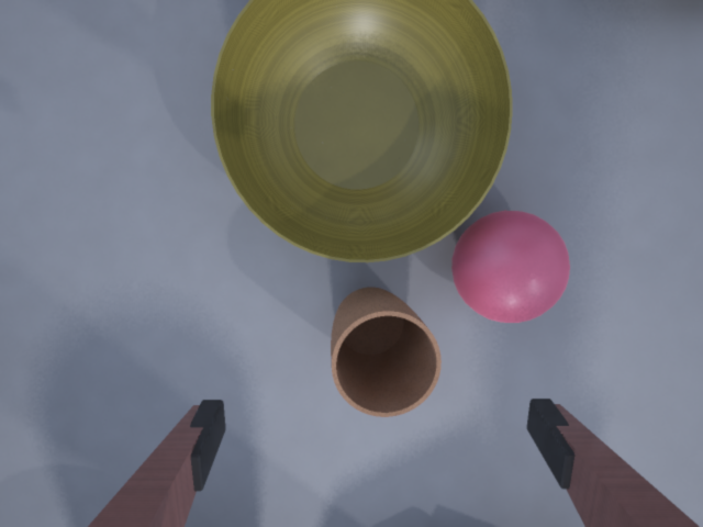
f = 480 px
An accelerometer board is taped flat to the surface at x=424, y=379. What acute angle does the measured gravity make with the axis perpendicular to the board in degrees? 90
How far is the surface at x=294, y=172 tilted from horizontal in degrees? 35
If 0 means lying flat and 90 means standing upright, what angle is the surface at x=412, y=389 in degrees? 90
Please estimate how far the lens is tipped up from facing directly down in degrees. 9
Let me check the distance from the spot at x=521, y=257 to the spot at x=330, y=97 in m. 0.15
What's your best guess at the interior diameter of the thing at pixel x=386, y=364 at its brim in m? 0.05
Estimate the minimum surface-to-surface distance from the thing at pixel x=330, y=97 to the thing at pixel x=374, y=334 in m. 0.02
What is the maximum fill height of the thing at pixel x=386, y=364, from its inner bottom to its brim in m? 0.08
